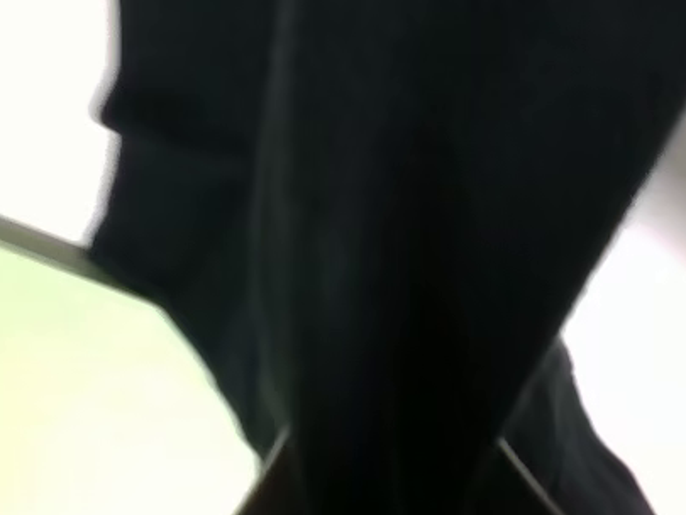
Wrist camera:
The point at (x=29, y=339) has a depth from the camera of 46 cm.
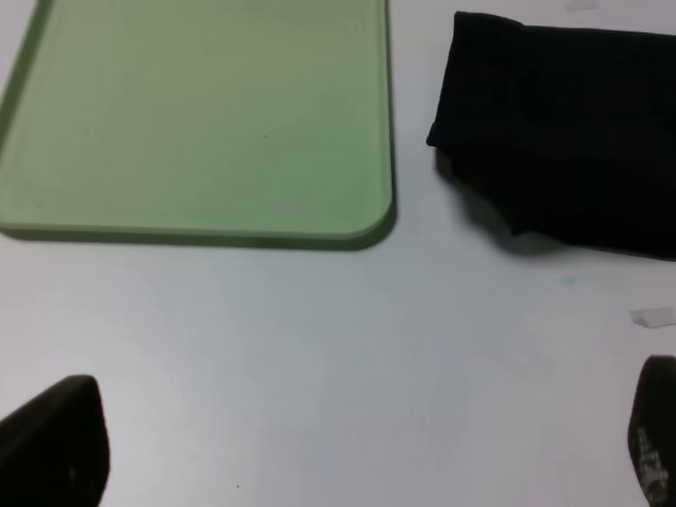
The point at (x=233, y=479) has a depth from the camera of 33 cm.
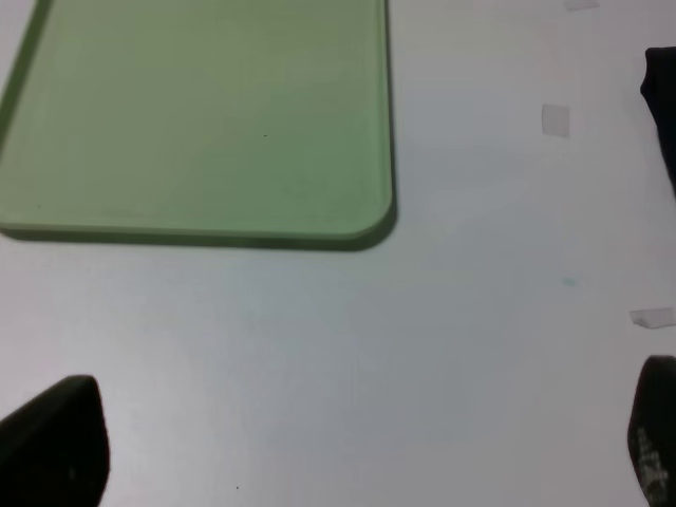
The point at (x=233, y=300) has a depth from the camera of 38 cm.
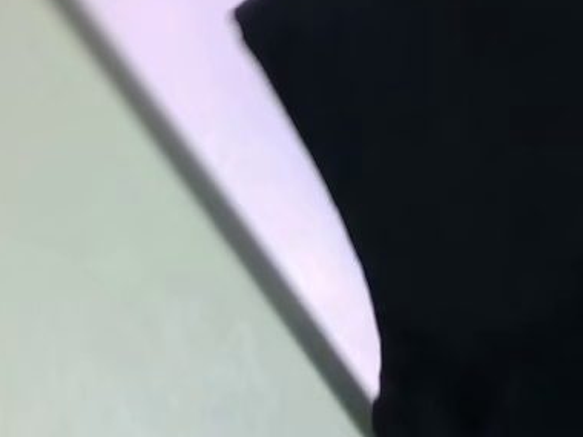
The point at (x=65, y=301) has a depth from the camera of 36 cm.
